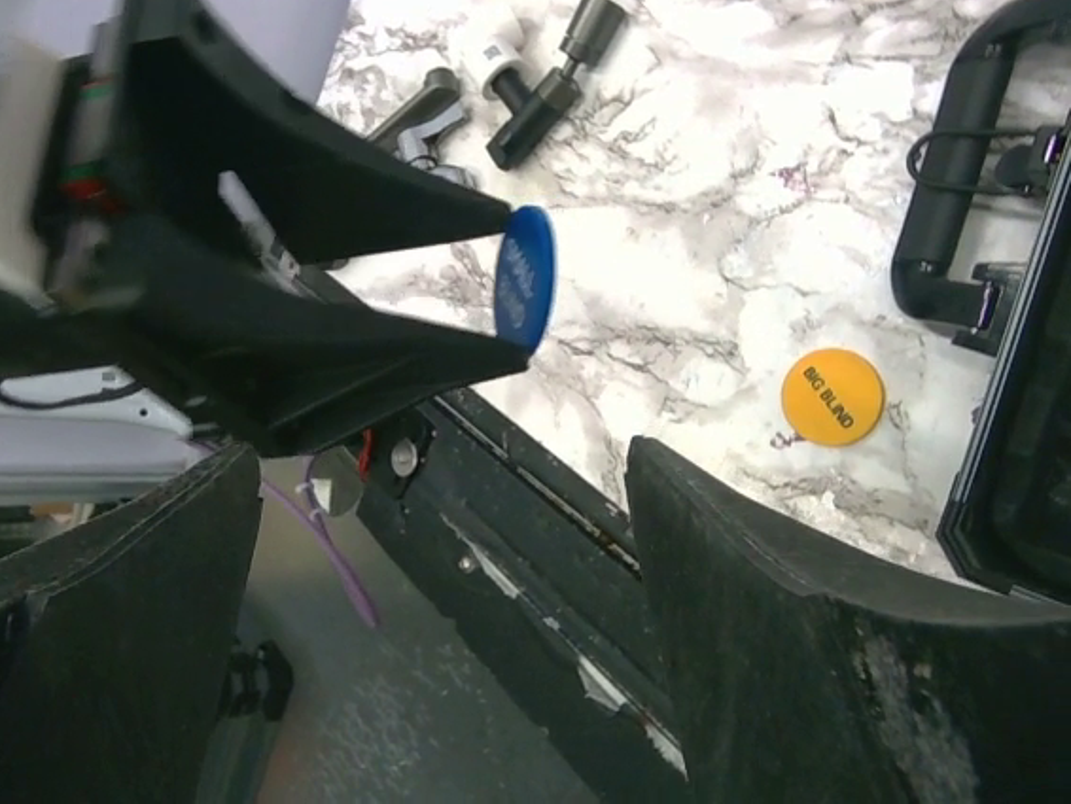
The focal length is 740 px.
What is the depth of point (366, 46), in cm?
70.3
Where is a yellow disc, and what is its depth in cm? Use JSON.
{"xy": [833, 396], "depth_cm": 35.8}
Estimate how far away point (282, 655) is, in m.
0.682
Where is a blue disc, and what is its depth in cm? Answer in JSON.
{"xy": [526, 269], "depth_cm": 22.2}
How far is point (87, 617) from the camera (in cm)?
8.0
